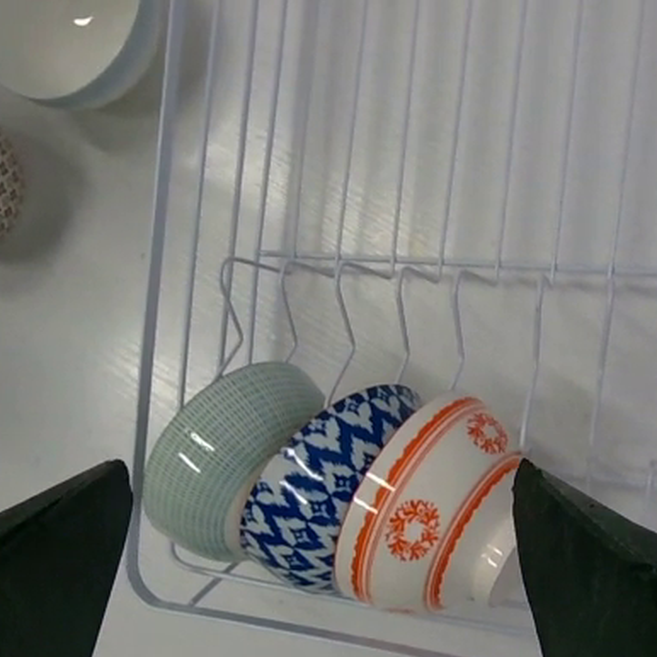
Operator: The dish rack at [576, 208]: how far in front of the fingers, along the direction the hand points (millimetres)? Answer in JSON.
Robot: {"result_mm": 243}
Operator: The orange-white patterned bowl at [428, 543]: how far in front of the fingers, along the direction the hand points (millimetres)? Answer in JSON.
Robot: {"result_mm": 48}
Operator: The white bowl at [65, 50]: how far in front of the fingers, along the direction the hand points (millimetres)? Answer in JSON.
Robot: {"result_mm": 371}
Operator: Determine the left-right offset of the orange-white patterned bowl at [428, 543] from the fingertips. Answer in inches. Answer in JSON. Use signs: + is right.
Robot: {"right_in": 1.6}
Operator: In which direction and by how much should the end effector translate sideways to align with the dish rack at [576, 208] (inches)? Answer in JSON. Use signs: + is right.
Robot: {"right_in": 5.3}
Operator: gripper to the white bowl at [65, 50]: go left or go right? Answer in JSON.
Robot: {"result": "left"}
